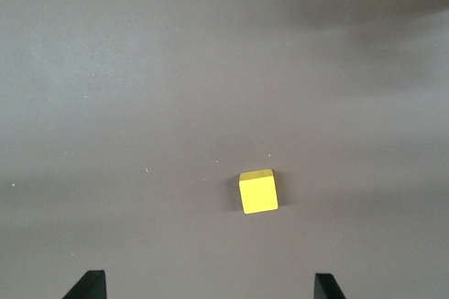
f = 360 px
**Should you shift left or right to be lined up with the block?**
Right

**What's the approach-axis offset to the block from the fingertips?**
33.0 cm

